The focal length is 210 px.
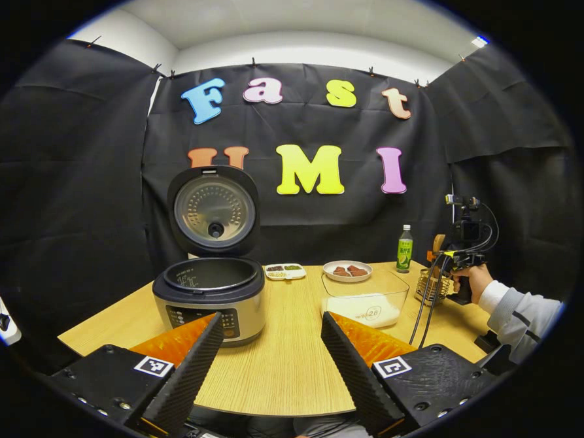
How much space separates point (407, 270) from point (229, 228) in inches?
30.27

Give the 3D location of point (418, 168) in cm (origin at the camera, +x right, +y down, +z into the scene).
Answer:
(80.5, -36.8, 111.4)

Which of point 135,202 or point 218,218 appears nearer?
point 218,218

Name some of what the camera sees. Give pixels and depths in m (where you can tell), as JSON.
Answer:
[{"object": "wire chopstick holder", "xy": [428, 287]}, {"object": "rice cooker", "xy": [208, 299], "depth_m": 0.311}, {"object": "table", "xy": [282, 355], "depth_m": 0.326}]

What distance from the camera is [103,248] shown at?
0.688 meters

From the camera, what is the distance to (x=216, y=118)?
41.86 inches

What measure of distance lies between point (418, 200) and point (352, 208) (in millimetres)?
457

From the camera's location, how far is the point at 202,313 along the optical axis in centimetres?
30.0

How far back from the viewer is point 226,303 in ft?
1.040

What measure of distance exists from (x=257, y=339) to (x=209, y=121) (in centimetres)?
125.0

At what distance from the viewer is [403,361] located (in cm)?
6.5

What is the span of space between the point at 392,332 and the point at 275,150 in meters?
1.079

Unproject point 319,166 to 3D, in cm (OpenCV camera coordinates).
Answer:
(15.3, -32.8, 110.8)

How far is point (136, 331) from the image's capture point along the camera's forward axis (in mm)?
317

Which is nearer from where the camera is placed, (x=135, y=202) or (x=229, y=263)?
(x=229, y=263)

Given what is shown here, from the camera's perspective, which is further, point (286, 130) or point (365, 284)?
point (286, 130)

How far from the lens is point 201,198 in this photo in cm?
46.9

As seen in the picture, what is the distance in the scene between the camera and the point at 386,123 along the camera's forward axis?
111.8 cm
